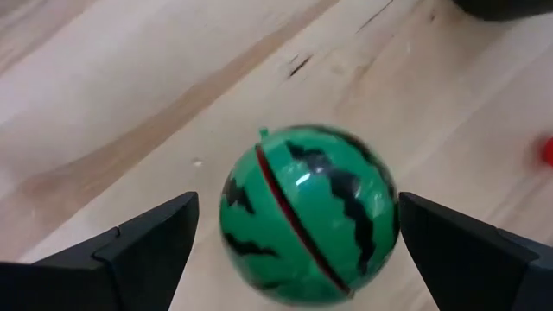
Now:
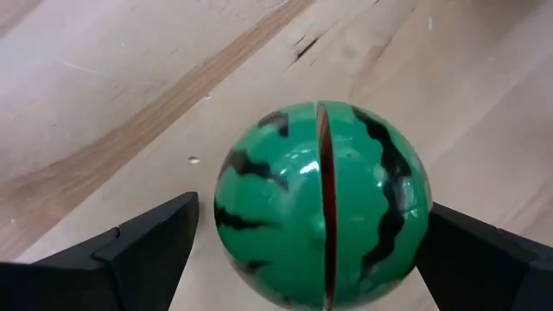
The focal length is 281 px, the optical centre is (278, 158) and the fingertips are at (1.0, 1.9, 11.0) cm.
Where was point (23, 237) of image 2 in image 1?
[41, 227]
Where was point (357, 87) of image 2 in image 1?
[344, 101]
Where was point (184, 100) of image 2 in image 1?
[190, 109]
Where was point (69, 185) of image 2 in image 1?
[86, 181]
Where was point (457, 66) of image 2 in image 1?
[432, 85]
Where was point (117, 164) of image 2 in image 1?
[130, 163]
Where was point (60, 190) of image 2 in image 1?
[77, 185]
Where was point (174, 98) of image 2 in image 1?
[181, 106]
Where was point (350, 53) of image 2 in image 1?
[338, 71]
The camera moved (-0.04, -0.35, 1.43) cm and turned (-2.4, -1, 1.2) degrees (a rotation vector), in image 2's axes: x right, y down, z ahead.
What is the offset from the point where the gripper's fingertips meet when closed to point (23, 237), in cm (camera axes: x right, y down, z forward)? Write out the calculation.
Same point in image 1: (41, 227)
Lens distortion: small
With the camera's turn undone = (41, 227) rotated by (2.4, 1, -1.2) degrees = (53, 219)
Disparity in x = 53 - 23 = 30 px
Pixels from centre = 53 - 278 = -225 px
Depth = (focal length * move right - pixels from centre * move ahead) / disparity = (281 * (-0.04) - (-225) * 1.43) / 30 = (-11.24 - (-321.75)) / 30 = 310.51 / 30 = 10.4 cm
Right of the camera ~ -9.6 cm
Down from the camera ~ 3.0 cm
Offset = (right, down, depth) - fingertips = (-9.6, 3.0, 10.4) - (1.0, 1.9, 11.0) = (-10.6, 1.1, -0.6) cm
Would closing now pinch that exact spot? no
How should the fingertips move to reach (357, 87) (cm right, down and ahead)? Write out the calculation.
Same point in image 1: (344, 101)
Lens distortion: small
With the camera's turn undone = (344, 101) rotated by (2.4, 1, -1.2) degrees = (349, 87)
Disparity in x = 349 - 357 = -8 px, too small to triangulate
Depth by eye ~ 11.9 cm
Right of the camera = (x - centre x) * depth / focal length = (357 - 278) * 11.9 / 281 = 3.3 cm
Down from the camera = (y - centre y) * depth / focal length = (87 - 158) * 11.9 / 281 = -3.0 cm
Offset = (right, down, depth) - fingertips = (3.3, -3.0, 11.9) - (1.0, 1.9, 11.0) = (2.3, -4.9, 0.9) cm
Would closing now pinch that exact spot? no
